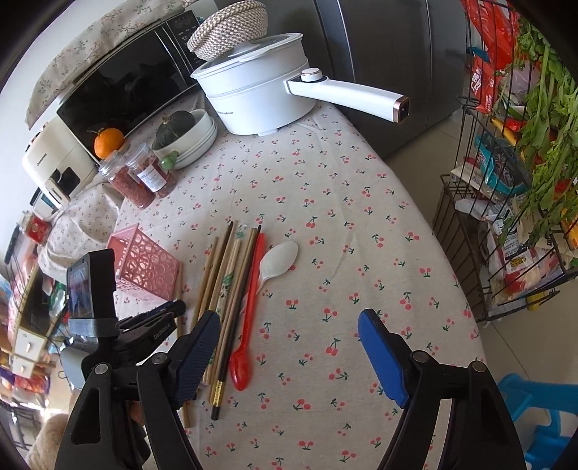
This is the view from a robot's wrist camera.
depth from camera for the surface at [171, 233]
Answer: ~349 mm
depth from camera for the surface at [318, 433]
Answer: ~161 mm
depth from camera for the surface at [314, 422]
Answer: ~168 mm
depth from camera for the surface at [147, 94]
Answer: ~388 mm
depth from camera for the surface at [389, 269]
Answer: ~222 mm
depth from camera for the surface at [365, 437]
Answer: ~147 mm
